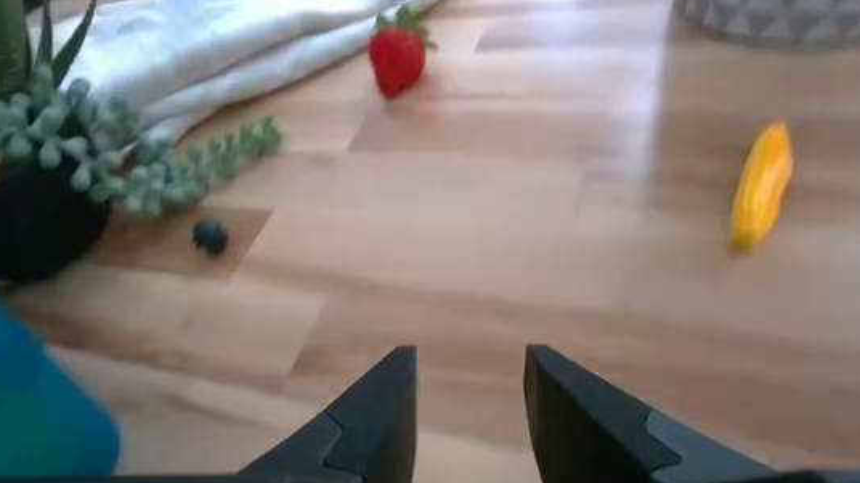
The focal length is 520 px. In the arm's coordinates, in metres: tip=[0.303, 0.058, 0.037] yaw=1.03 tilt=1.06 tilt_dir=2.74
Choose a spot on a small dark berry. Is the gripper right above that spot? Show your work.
Small dark berry: pixel (209, 235)
Where the gripper would land: (509, 458)
Gap right in the image ~ -0.124 m
Gap up in the image ~ 0.105 m
Image right, in the arm's axes = (cos(yaw), sin(yaw)) = (cos(1.03), sin(1.03)) = (0.515, 0.857)
Image up, in the arm's axes = (-sin(yaw), cos(yaw)) = (-0.857, 0.515)
Move = gap right * image right + gap up * image up = -0.124 * (0.515, 0.857) + 0.105 * (-0.857, 0.515) = (-0.154, -0.052) m
Goal = tip + move = (0.303, 0.058) + (-0.154, -0.052) = (0.149, 0.006) m
Distance to move = sqrt((-0.154)**2 + (-0.052)**2) = 0.163 m
Lined up (within 0.02 m)? 0.163 >= 0.02, so no
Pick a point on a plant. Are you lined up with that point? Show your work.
Plant: pixel (0, 166)
Where the gripper would land: (509, 458)
Gap right in the image ~ -0.188 m
Gap up in the image ~ 0.110 m
Image right, in the arm's axes = (cos(yaw), sin(yaw)) = (cos(1.03), sin(1.03)) = (0.515, 0.857)
Image up, in the arm's axes = (-sin(yaw), cos(yaw)) = (-0.857, 0.515)
Move = gap right * image right + gap up * image up = -0.188 * (0.515, 0.857) + 0.110 * (-0.857, 0.515) = (-0.191, -0.104) m
Goal = tip + move = (0.303, 0.058) + (-0.191, -0.104) = (0.112, -0.046) m
Distance to move = sqrt((-0.191)**2 + (-0.104)**2) = 0.217 m
Lined up (within 0.02 m)? 0.217 >= 0.02, so no
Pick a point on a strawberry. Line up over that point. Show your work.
Strawberry: pixel (398, 58)
Where the gripper would land: (509, 458)
Gap right in the image ~ -0.038 m
Gap up in the image ~ 0.211 m
Image right, in the arm's axes = (cos(yaw), sin(yaw)) = (cos(1.03), sin(1.03)) = (0.515, 0.857)
Image up, in the arm's axes = (-sin(yaw), cos(yaw)) = (-0.857, 0.515)
Move = gap right * image right + gap up * image up = -0.038 * (0.515, 0.857) + 0.211 * (-0.857, 0.515) = (-0.200, 0.076) m
Goal = tip + move = (0.303, 0.058) + (-0.200, 0.076) = (0.103, 0.134) m
Distance to move = sqrt((-0.200)**2 + 0.076**2) = 0.214 m
Lined up before the move (within 0.02 m)? 0.214 >= 0.02, so no
